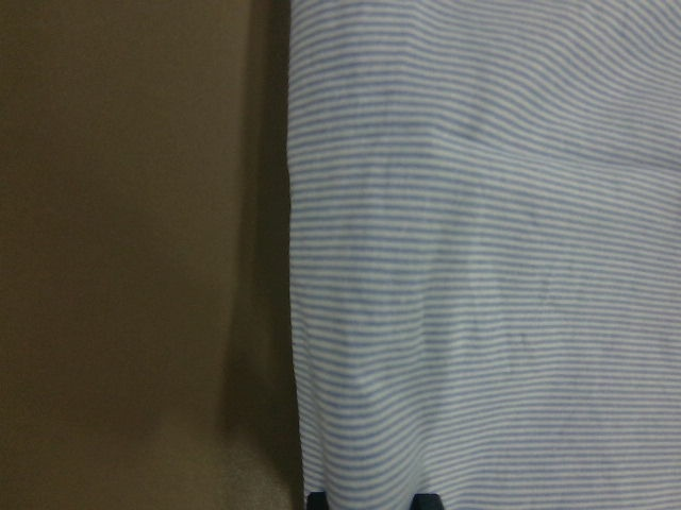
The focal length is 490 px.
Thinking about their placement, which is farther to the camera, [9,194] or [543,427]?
[543,427]

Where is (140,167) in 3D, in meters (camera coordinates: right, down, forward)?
(-0.057, -0.026, 0.142)

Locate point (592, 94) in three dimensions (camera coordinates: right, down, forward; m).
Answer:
(0.091, -0.059, 0.179)

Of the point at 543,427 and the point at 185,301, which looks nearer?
the point at 185,301

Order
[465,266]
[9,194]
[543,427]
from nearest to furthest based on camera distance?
[9,194] < [465,266] < [543,427]

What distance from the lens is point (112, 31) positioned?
0.138 m

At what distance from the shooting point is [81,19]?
5.33 inches

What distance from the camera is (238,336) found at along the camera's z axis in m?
0.152

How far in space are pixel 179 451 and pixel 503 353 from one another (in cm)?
11.0

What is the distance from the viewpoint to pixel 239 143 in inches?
5.87

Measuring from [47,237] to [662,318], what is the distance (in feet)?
0.726

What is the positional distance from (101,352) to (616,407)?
186 millimetres

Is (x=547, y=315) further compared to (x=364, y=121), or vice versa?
(x=547, y=315)

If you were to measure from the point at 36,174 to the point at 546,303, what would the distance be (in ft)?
0.551

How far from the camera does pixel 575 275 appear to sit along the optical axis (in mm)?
182

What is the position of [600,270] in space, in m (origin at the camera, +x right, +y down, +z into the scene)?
(0.097, 0.005, 0.185)

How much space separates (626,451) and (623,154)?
115 mm

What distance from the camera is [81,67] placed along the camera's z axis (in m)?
0.137

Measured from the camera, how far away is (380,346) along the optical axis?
5.71 inches

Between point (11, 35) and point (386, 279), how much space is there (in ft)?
0.401

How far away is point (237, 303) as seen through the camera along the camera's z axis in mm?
152

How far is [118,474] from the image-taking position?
14.6 cm

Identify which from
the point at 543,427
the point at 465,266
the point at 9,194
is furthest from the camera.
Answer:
the point at 543,427
